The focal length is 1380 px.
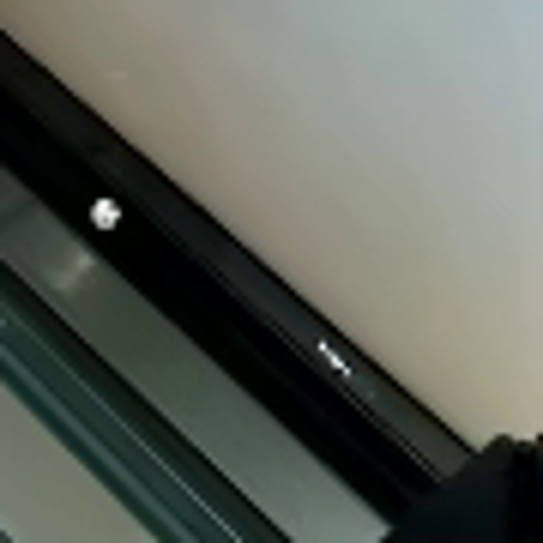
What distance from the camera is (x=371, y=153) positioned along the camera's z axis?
32.6 cm

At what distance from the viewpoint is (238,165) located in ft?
1.12

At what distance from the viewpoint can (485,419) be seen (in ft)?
1.04

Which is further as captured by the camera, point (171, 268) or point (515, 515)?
point (171, 268)

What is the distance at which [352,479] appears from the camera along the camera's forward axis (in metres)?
0.33

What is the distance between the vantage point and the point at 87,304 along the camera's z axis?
362mm

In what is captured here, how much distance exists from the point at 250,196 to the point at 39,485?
10.0 cm

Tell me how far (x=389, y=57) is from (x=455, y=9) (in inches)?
0.76

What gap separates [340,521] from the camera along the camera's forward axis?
0.33 meters

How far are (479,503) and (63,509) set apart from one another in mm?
244

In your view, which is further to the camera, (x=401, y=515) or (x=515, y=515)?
(x=401, y=515)

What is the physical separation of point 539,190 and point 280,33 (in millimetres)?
75

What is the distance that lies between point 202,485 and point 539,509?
0.21 m

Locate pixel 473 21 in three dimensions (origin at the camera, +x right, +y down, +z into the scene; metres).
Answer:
(0.046, -0.056, 0.312)

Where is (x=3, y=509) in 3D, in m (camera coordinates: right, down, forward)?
(-0.073, 0.065, 0.379)

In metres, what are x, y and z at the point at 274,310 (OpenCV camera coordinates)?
(0.001, 0.010, 0.337)

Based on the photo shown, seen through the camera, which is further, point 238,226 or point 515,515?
point 238,226

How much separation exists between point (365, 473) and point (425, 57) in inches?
3.88

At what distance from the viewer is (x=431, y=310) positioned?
32.1cm

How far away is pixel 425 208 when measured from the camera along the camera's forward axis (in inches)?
12.62

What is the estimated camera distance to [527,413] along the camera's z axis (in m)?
0.31
